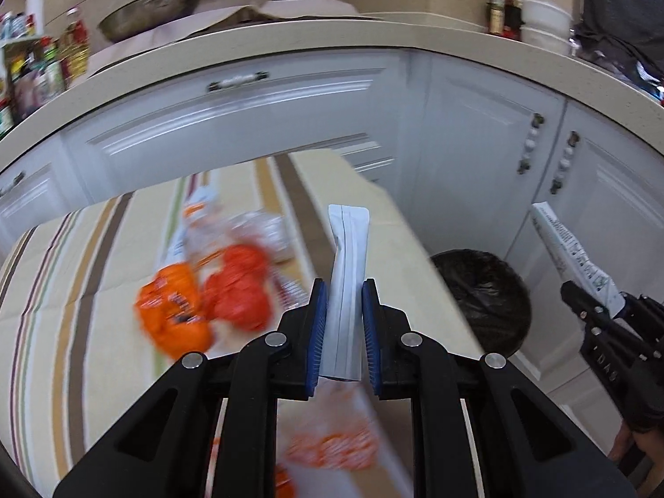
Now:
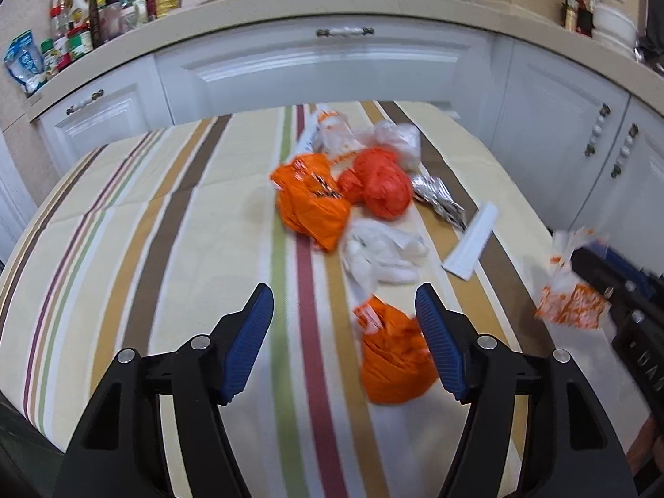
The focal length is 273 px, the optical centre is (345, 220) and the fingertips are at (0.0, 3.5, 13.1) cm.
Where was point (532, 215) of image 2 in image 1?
[432, 286]
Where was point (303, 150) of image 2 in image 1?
[172, 254]
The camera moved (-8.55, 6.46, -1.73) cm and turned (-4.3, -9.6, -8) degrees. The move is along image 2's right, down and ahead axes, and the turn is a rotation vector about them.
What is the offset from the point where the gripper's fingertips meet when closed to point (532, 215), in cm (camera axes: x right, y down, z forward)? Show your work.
Same point in image 1: (432, 286)
Lens distortion: too large to triangulate
Depth by eye ≈ 23.3 cm
Right of the camera ≈ 19.2 cm
Down from the camera ≈ -0.6 cm
Offset = (right, down, depth) - fingertips = (19.2, -0.6, 23.3) - (0.0, 3.5, 13.1) = (19.2, -4.1, 10.2) cm
Between the fingers? no
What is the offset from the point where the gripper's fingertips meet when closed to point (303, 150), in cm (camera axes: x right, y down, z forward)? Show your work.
Same point in image 1: (172, 254)
Lens distortion: too large to triangulate
Depth by eye ≈ 26.9 cm
Right of the camera ≈ -4.3 cm
Down from the camera ≈ -7.2 cm
Offset = (right, down, depth) - fingertips = (-4.3, -7.2, 26.9) - (0.0, 3.5, 13.1) = (-4.3, -10.7, 13.8) cm
Between the fingers? no
